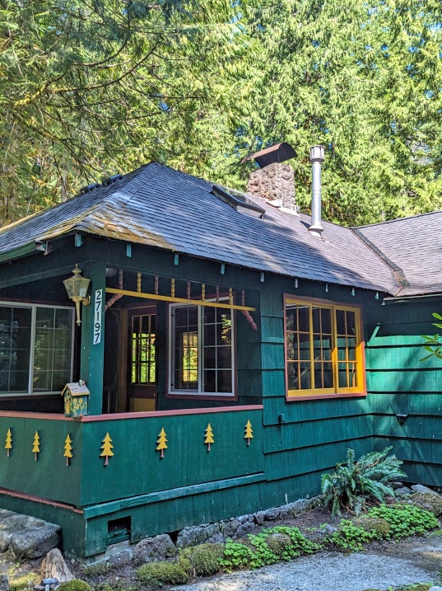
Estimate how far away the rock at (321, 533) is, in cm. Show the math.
Opposite edges: (306, 534), (337, 527)
True size: about 34.5 cm
Size in pixels = sqrt((337 - 306)^2 + (534 - 527)^2) = 32 px
Focal length: about 520 px
Depth = focal length * true size / size in pixels = 520 * 34.5 / 32 = 560.6 cm
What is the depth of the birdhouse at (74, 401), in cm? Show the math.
Opposite edges: (79, 380), (79, 417)
True size: about 31.9 cm
Size in pixels = 417 - 380 = 37 px
Depth = focal length * true size / size in pixels = 520 * 31.9 / 37 = 448.3 cm
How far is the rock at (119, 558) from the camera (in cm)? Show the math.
Opposite edges: (106, 561), (132, 554)
True size: about 23.7 cm
Size in pixels = sqrt((132 - 106)^2 + (561 - 554)^2) = 27 px
Depth = focal length * true size / size in pixels = 520 * 23.7 / 27 = 456.4 cm
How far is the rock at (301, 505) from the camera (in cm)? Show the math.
Opposite edges: (290, 510), (317, 501)
True size: about 35.7 cm
Size in pixels = sqrt((317 - 290)^2 + (510 - 501)^2) = 28 px
Depth = focal length * true size / size in pixels = 520 * 35.7 / 28 = 663.0 cm
